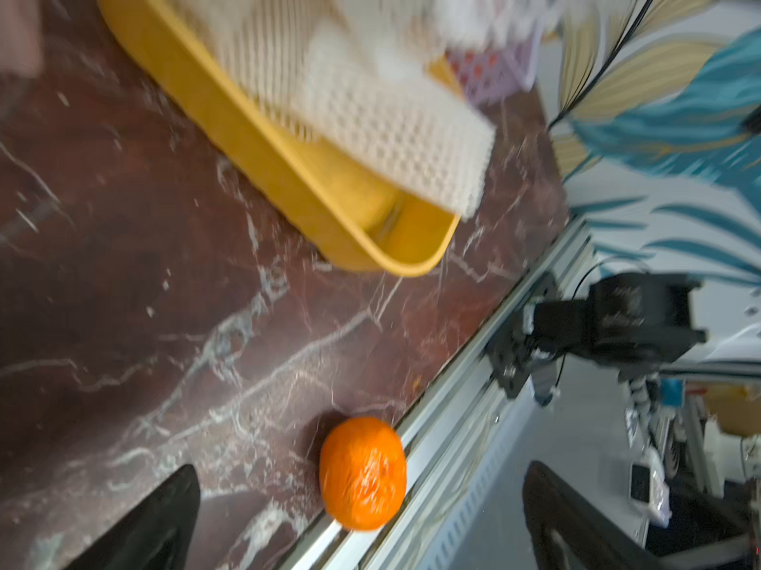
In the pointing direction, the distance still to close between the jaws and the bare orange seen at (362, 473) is seven centimetres.
